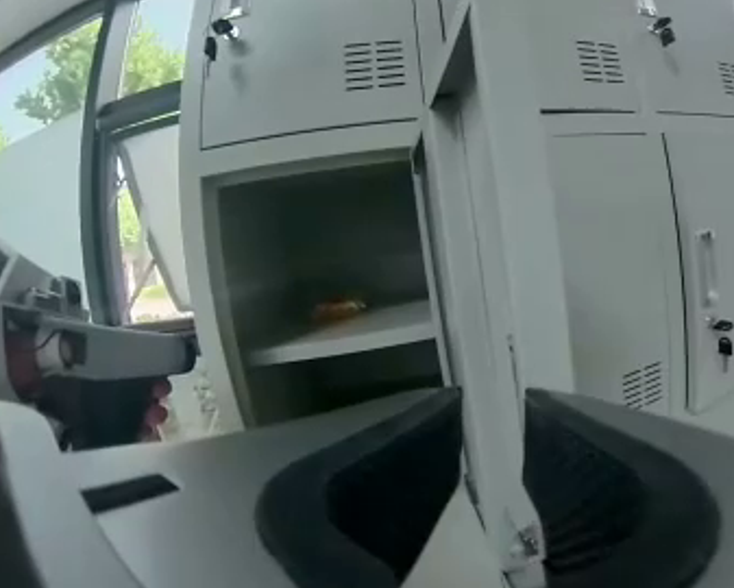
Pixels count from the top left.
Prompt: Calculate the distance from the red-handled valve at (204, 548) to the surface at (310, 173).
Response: I can't spot any red-handled valve.

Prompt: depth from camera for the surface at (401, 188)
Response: Approximately 71.7 centimetres.

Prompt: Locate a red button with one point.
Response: I don't see any red button in this image.

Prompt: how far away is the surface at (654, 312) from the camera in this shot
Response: About 32.0 centimetres.

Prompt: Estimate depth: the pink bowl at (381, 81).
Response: I can't see the pink bowl here.

